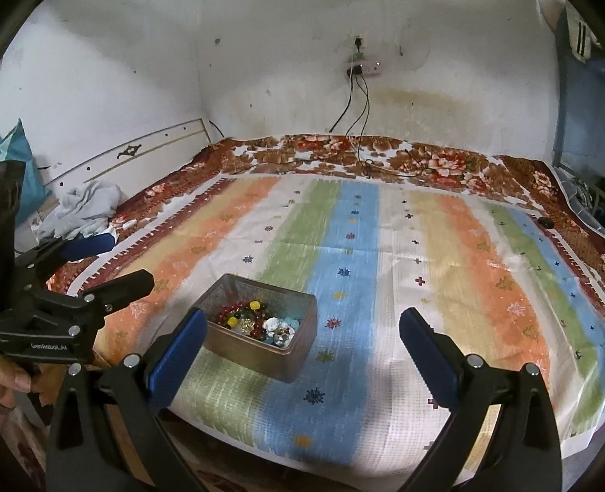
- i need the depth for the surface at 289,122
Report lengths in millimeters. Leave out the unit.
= 1194
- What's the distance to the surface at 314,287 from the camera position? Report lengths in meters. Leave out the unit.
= 0.397
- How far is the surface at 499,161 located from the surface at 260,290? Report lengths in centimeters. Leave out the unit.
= 117.6
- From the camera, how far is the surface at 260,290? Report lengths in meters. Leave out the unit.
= 0.324
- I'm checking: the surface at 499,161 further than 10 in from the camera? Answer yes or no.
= Yes.
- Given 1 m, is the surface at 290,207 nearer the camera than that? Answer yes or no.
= Yes.
